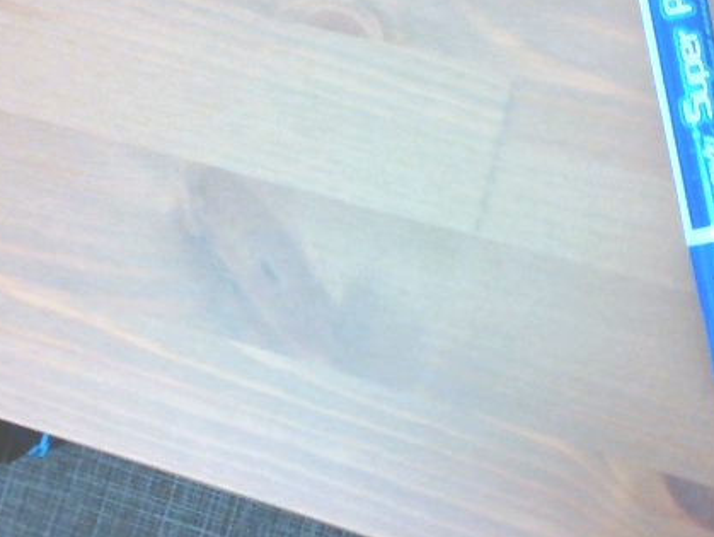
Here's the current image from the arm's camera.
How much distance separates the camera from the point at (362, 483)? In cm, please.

28.4 centimetres.

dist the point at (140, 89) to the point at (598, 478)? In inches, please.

6.6 inches.

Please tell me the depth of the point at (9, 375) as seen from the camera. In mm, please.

305 millimetres.

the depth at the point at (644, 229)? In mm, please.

270 millimetres.

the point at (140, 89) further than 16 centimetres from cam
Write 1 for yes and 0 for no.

1

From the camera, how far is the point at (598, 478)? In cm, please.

27.1 centimetres.

